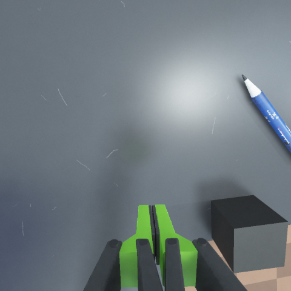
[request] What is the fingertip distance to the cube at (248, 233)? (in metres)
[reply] 0.102
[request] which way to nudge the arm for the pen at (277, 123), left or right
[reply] right
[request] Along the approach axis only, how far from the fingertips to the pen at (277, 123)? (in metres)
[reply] 0.071
